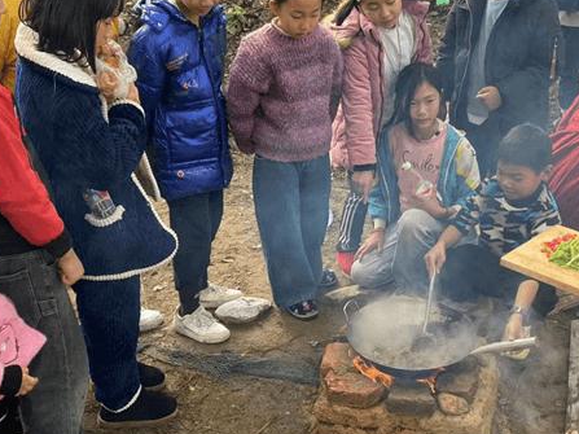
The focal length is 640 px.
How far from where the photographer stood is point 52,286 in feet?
9.47

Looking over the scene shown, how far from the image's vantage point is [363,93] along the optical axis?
458 centimetres

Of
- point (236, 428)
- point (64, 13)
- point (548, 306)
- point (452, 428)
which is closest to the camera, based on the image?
point (64, 13)

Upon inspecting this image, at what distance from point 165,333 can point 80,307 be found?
1.49 meters

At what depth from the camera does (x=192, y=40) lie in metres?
3.87

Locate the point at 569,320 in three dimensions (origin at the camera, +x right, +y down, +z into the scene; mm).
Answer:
(2091, 773, 4640)

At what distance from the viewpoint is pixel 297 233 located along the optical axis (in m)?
4.61

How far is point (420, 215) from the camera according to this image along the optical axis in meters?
4.77

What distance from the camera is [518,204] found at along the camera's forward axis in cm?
440

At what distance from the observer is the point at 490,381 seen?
3.58m

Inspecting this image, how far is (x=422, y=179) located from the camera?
485 centimetres

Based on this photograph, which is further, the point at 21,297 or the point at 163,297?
the point at 163,297

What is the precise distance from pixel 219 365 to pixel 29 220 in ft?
6.97

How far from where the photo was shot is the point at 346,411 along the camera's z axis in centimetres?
351

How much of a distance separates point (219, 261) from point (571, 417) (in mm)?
3203

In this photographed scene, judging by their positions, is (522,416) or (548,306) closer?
(522,416)

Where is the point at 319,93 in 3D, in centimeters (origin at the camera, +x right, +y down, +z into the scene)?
(20, -82, 432)

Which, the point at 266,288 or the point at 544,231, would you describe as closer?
the point at 544,231

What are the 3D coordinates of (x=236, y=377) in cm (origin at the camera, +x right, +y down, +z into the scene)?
(-36, 109, 434)

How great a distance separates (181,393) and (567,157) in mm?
3399

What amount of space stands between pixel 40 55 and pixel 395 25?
8.81ft

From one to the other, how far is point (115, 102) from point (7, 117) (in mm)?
596

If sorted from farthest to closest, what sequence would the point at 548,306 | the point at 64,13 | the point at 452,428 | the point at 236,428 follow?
the point at 548,306 > the point at 236,428 > the point at 452,428 > the point at 64,13
